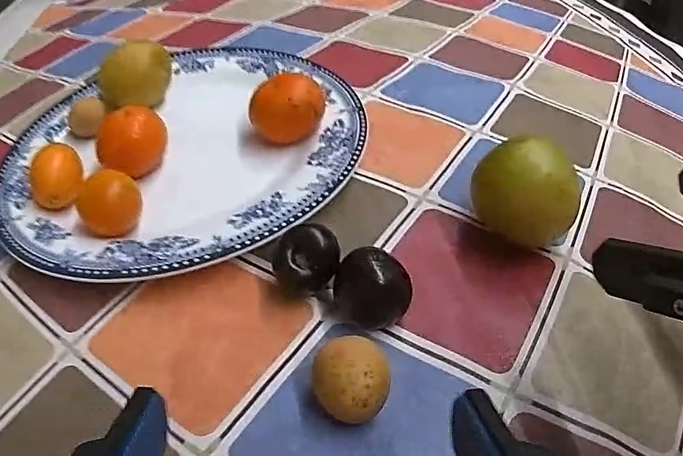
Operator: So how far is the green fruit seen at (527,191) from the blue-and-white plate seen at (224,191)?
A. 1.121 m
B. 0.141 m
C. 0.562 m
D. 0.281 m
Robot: B
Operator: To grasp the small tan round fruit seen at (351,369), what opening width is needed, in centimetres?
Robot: 2.5 cm.
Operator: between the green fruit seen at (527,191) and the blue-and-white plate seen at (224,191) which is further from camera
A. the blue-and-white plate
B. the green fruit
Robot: A
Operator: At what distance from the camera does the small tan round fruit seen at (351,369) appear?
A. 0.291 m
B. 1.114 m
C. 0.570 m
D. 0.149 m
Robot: D
